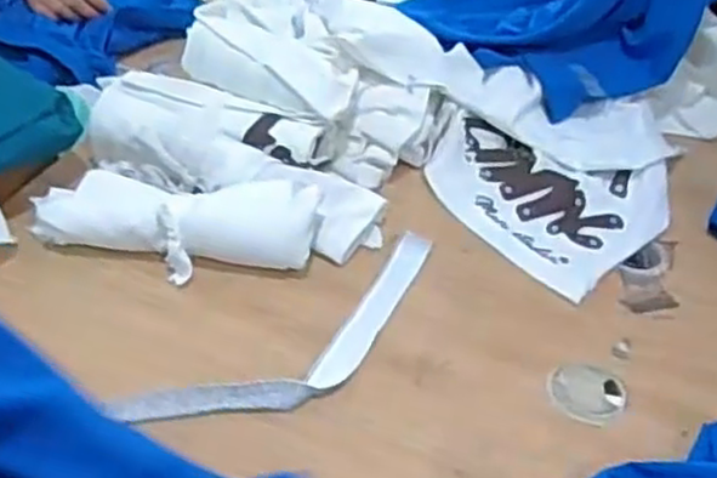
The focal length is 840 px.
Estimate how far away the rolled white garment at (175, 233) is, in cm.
80.6
